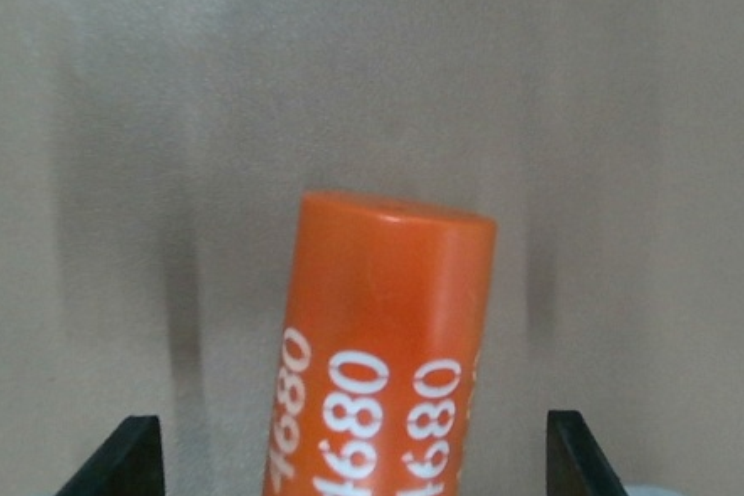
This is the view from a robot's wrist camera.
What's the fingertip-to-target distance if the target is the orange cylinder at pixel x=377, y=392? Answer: roughly 3.8 cm
